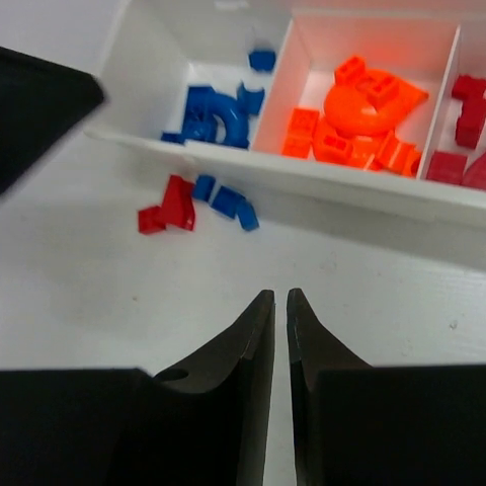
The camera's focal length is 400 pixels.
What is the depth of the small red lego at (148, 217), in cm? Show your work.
Actual size ≈ 1.7 cm
Opposite edges: (146, 207), (153, 233)
Size in the image = √((153 - 146)² + (233 - 207)²) = 27 px
Distance from the camera = focal length · actual size / size in the image = 400 · 1.7 / 27 = 25.2 cm
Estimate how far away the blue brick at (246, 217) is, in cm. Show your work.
Actual size ≈ 2.0 cm
Opposite edges: (241, 200), (251, 230)
Size in the image = √((251 - 241)² + (230 - 200)²) = 32 px
Distance from the camera = focal length · actual size / size in the image = 400 · 2.0 / 32 = 25.0 cm
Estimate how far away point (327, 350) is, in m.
0.087
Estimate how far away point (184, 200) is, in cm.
25.6
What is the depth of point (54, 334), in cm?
28.4
